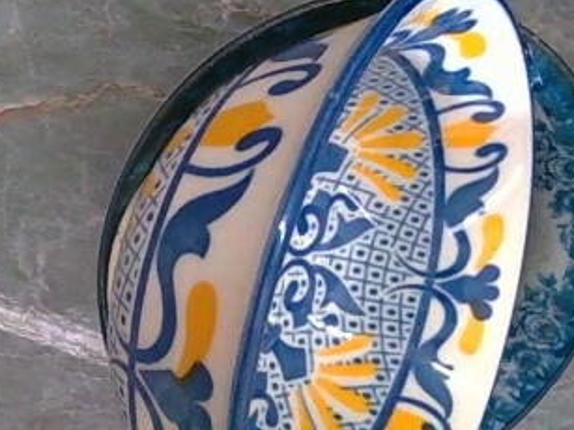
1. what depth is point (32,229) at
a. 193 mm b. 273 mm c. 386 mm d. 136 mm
a
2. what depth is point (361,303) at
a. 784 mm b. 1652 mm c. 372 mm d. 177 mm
d
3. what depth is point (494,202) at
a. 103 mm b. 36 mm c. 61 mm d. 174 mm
d
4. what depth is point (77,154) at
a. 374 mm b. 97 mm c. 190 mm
c
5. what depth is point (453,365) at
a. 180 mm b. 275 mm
a
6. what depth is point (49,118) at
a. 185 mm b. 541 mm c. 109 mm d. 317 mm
a
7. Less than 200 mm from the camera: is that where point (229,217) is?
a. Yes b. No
a
